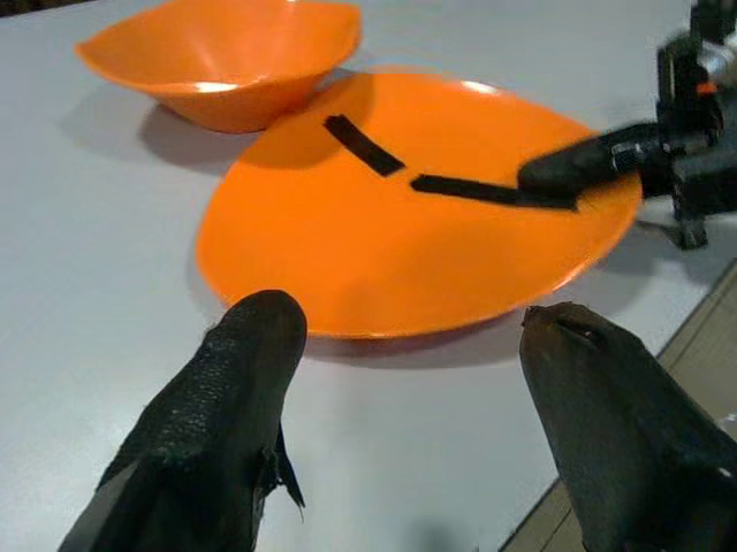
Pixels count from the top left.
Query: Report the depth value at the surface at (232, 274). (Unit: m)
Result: 0.23
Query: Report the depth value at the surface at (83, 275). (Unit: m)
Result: 0.24
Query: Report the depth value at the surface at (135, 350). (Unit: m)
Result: 0.21
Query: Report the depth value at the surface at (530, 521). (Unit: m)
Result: 0.16
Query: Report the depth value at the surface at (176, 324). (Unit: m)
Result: 0.21
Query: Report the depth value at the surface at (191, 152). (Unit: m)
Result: 0.31
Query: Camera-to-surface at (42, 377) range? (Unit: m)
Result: 0.20
